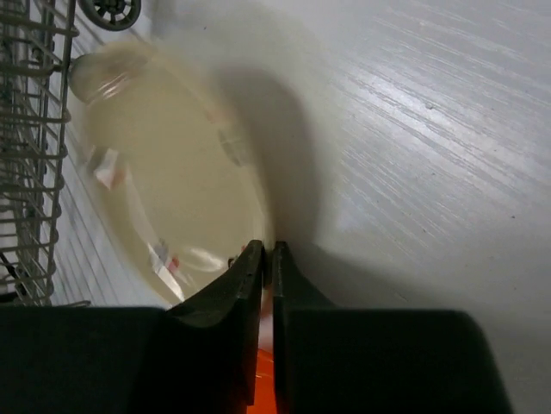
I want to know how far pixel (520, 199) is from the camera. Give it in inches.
3.5 in.

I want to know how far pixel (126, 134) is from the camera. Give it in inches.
8.2 in.

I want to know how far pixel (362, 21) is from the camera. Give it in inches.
4.6 in.

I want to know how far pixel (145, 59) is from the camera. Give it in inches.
6.7 in.

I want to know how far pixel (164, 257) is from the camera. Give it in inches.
8.5 in.

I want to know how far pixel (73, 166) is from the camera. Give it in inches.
14.7 in.

